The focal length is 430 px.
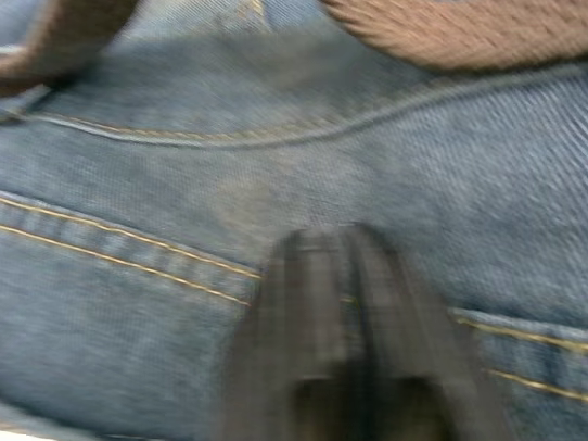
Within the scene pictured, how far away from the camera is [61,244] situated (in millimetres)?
111

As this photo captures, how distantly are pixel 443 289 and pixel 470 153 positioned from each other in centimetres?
2.7

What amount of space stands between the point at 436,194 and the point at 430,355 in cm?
3.4

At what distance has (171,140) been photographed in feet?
0.382

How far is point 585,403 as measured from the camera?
6.7cm

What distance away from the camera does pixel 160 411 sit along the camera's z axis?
93mm

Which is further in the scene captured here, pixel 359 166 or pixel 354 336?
pixel 359 166

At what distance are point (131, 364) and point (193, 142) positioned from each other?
57mm

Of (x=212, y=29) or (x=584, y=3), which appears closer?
(x=584, y=3)

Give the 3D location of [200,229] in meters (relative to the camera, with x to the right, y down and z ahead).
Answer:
(-0.023, 0.002, 0.104)

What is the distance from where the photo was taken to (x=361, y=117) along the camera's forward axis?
3.83 inches

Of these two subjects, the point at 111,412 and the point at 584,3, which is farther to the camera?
the point at 111,412

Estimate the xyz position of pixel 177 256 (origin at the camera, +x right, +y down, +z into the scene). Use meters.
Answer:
(-0.028, 0.009, 0.103)

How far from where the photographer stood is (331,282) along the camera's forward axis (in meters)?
0.072

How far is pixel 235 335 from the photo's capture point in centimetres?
6.7

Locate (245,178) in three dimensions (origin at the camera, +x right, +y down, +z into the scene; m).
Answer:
(-0.012, -0.010, 0.106)

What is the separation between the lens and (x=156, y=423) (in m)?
0.093

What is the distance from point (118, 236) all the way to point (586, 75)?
0.351 feet

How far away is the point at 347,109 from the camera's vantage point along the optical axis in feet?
0.330

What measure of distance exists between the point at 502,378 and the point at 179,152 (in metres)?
0.091

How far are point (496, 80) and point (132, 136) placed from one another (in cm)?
9.4
